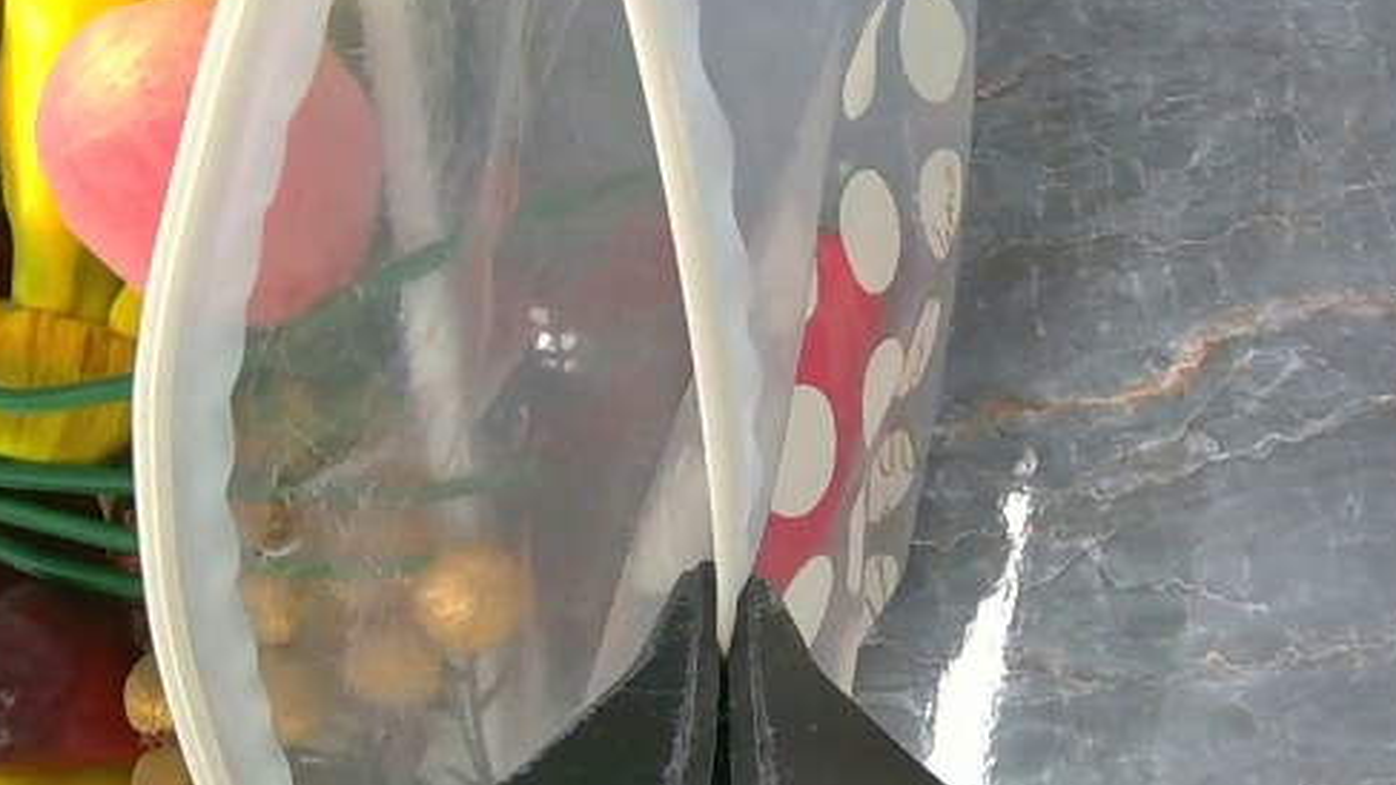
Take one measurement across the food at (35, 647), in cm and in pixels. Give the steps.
Real span ~ 4.8 cm
Opposite edges: (35, 583), (35, 766)
Span in pixels = 766 - 583 = 183 px
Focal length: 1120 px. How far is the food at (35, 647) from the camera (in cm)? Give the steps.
Distance from the camera = focal length * real span / span in pixels = 1120 * 4.8 / 183 = 29.4 cm
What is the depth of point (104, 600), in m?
0.300
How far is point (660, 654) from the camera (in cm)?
11.1
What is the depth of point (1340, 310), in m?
0.346
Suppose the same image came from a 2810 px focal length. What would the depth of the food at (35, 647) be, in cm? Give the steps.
Distance from the camera = focal length * real span / span in pixels = 2810 * 4.8 / 183 = 73.7 cm
